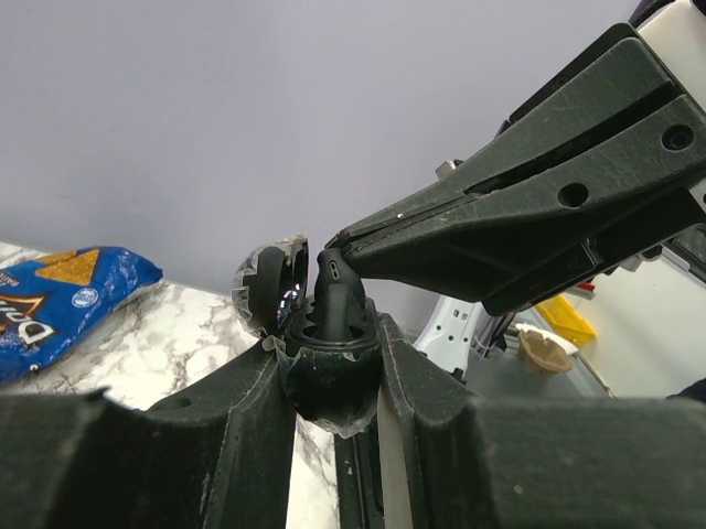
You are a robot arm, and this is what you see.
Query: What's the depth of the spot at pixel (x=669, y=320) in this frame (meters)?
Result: 1.991 meters
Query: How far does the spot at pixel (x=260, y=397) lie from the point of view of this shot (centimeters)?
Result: 8.4 centimeters
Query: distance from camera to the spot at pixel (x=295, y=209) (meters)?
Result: 0.712 meters
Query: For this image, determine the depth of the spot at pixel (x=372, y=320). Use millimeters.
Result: 123 millimeters
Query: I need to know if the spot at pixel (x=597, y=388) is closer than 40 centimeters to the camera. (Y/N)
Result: N
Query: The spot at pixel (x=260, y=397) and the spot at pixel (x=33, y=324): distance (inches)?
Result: 21.3 inches
